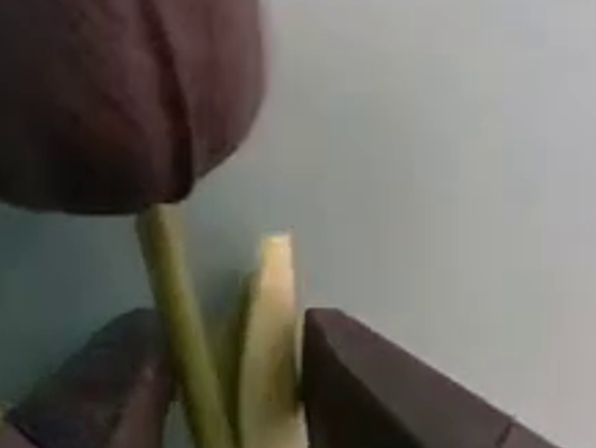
Q1. Tell me the distance from the viewpoint to the pale leaf located at (x=267, y=416). I need it in centimeters.
A1. 9.9

Q2. Check which of point (x=509, y=213) and point (x=31, y=292) is farther from the camera.
A2. point (x=509, y=213)

Q3. the depth at point (x=361, y=114) in centimeters?
A3. 10.2

Q4. I'd like the distance from the camera to point (x=240, y=243). I need it in centimeters.
A4. 10.1

